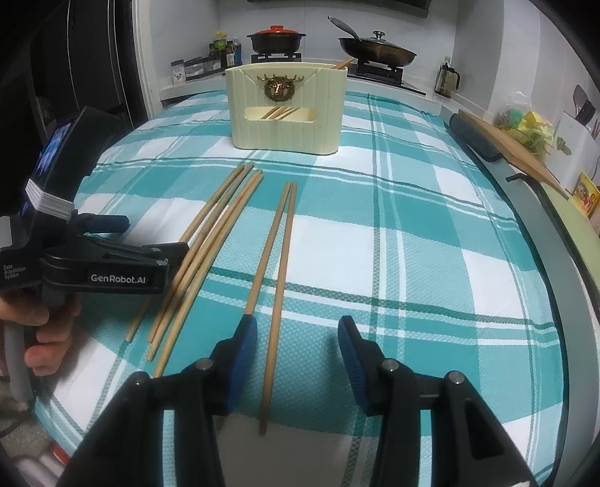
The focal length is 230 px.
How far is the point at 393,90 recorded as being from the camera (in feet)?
1.69

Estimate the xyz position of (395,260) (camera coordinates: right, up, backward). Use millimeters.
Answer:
(85, -1, -185)

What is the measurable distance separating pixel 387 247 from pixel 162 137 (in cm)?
46.4

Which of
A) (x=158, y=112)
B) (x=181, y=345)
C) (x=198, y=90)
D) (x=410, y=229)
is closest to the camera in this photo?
(x=181, y=345)

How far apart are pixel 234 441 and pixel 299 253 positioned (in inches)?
5.81

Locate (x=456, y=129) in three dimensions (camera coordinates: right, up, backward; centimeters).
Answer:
(40.5, 32.7, -40.7)

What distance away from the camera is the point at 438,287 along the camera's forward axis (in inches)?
6.58

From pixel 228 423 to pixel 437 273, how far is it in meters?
0.20

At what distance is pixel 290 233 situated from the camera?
201 mm

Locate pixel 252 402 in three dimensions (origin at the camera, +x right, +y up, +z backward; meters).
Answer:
(-0.026, -0.086, -0.116)

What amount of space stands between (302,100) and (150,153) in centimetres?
28.3

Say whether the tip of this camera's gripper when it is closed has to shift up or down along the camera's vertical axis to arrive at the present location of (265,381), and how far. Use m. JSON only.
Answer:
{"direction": "down", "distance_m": 0.038}

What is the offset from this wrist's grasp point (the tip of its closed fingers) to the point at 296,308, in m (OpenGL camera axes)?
(-0.001, 0.002, -0.028)

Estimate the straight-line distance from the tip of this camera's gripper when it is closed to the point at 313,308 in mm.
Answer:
31

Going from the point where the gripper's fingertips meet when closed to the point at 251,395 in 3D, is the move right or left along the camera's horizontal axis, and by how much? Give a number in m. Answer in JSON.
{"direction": "left", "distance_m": 0.028}

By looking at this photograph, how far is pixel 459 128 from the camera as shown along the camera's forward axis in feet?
1.29

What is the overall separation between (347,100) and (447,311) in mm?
607

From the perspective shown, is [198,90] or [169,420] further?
[198,90]

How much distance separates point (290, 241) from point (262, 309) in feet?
0.22

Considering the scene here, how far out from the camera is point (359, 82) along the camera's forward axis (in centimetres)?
52.8

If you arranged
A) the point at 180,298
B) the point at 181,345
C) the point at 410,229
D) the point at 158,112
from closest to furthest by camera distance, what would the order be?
the point at 181,345 → the point at 180,298 → the point at 410,229 → the point at 158,112

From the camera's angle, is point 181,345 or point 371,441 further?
point 181,345

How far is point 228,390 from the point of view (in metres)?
0.07

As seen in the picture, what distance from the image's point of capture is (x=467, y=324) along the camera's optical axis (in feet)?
0.47

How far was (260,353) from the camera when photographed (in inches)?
5.38

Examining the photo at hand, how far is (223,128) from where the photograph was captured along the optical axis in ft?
1.21

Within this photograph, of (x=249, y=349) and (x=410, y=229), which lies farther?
(x=410, y=229)
